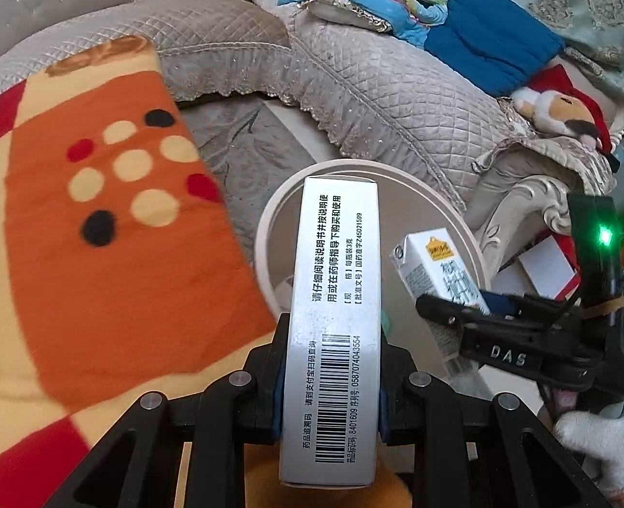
Prompt: Would you say the spot at [487, 306] or the blue cushion at [492, 44] is farther from the camera?
Response: blue cushion at [492, 44]

Prompt: Give the depth of the plush toy at [564, 112] relative to the camera. Report lengths in cm. Leave out the unit.
Response: 54.9

Prompt: Is the milk carton at [434, 271] in excess of 50 cm from the lens?
Response: No.

Prompt: Who's closer to the camera, the spot at [548, 446] or the round beige bin at [434, 201]?
Response: spot at [548, 446]

